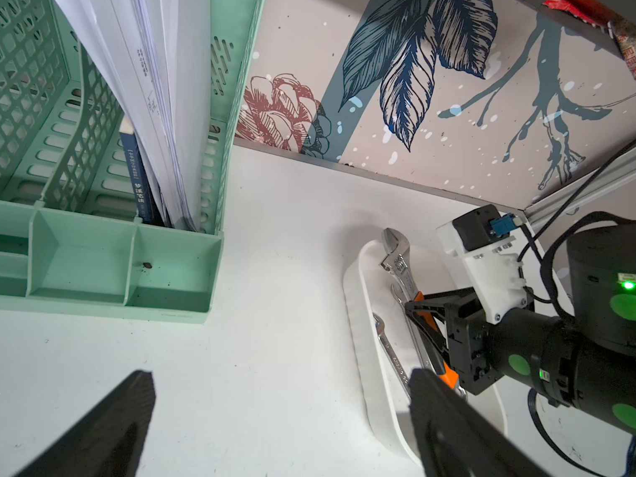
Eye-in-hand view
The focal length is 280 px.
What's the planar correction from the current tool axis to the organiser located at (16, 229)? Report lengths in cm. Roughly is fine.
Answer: 26 cm left, 4 cm down
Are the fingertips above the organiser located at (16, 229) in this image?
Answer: no
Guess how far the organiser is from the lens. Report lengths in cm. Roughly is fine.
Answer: 27 cm
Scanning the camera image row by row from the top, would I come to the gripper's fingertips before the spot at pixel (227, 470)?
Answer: yes
